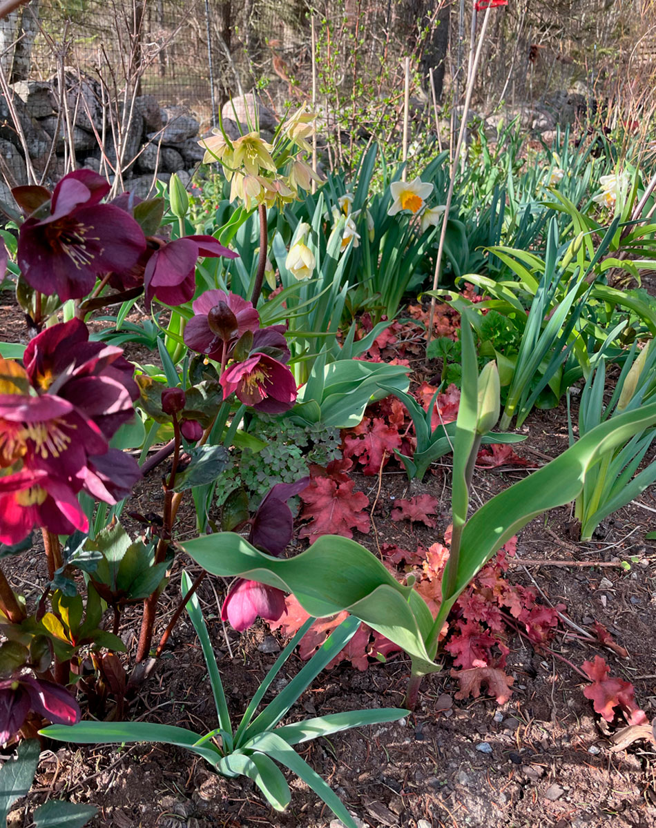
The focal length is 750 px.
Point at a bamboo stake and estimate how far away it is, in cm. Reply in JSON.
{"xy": [456, 170], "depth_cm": 166.5}
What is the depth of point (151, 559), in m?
0.92
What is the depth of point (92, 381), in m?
0.64
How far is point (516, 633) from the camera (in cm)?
122.4
